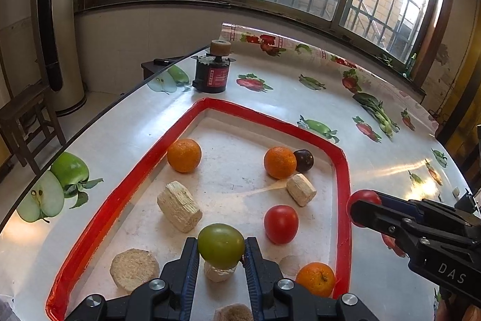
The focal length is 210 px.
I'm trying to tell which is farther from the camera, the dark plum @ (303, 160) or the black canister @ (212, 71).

black canister

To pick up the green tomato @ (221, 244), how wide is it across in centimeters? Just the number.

2.7

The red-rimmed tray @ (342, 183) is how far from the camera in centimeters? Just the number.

22.9

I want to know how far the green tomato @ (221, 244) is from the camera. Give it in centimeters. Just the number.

11.2

